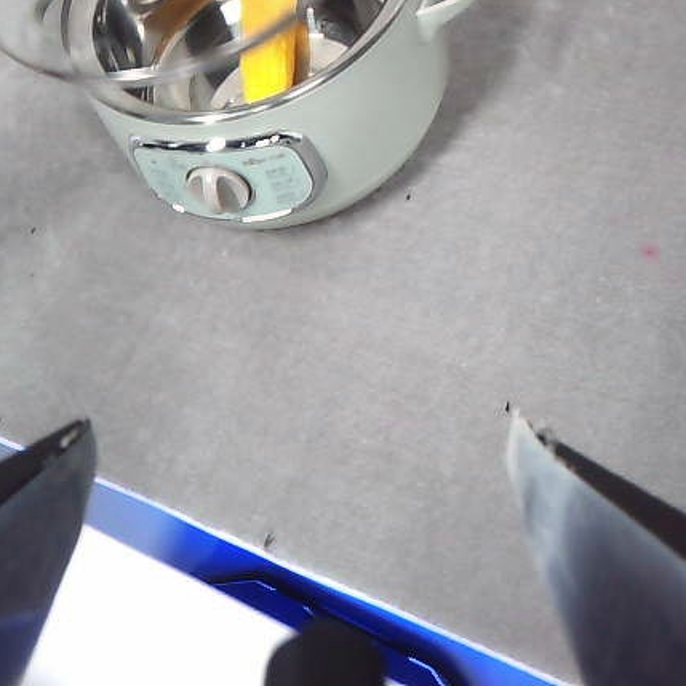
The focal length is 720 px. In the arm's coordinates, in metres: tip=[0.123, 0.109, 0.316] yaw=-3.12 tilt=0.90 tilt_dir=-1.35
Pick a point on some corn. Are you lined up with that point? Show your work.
Corn: at (264, 21)
Going straight down, the gripper lands at: (445, 629)
Gap right in the image ≈ -0.086 m
Gap up in the image ≈ 0.370 m
Image right, in the arm's axes = (cos(yaw), sin(yaw)) = (cos(-3.12), sin(-3.12)) = (-1.000, -0.022)
Image up, in the arm's axes = (-sin(yaw), cos(yaw)) = (0.022, -1.000)
Move = gap right × image right + gap up × image up = -0.086 × (-1.000, -0.022) + 0.370 × (0.022, -1.000) = (0.094, -0.368) m
Target = tip + move = (0.123, 0.109) + (0.094, -0.368) = (0.217, -0.259) m
Length of the move = √(0.094² + (-0.368)²) = 0.380 m
Lined up (within 0.02 m)? 0.380 ≥ 0.02, so no
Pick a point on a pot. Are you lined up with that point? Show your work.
Pot: at (335, 125)
Going straight down, the gripper lands at: (445, 629)
Gap right in the image ≈ -0.036 m
Gap up in the image ≈ 0.260 m
Image right, in the arm's axes = (cos(yaw), sin(yaw)) = (cos(-3.12), sin(-3.12)) = (-1.000, -0.022)
Image up, in the arm's axes = (-sin(yaw), cos(yaw)) = (0.022, -1.000)
Move = gap right × image right + gap up × image up = -0.036 × (-1.000, -0.022) + 0.260 × (0.022, -1.000) = (0.042, -0.259) m
Target = tip + move = (0.123, 0.109) + (0.042, -0.259) = (0.165, -0.150) m
Length of the move = √(0.042² + (-0.259)²) = 0.262 m
Lined up (within 0.02 m)? 0.262 ≥ 0.02, so no
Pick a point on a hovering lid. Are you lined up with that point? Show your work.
Hovering lid: at (112, 18)
Going straight down, the gripper lands at: (445, 629)
Gap right in the image ≈ -0.186 m
Gap up in the image ≈ 0.369 m
Image right, in the arm's axes = (cos(yaw), sin(yaw)) = (cos(-3.12), sin(-3.12)) = (-1.000, -0.022)
Image up, in the arm's axes = (-sin(yaw), cos(yaw)) = (0.022, -1.000)
Move = gap right × image right + gap up × image up = -0.186 × (-1.000, -0.022) + 0.369 × (0.022, -1.000) = (0.194, -0.365) m
Target = tip + move = (0.123, 0.109) + (0.194, -0.365) = (0.317, -0.256) m
Length of the move = √(0.194² + (-0.365)²) = 0.413 m
Lined up (within 0.02 m)? 0.413 ≥ 0.02, so no
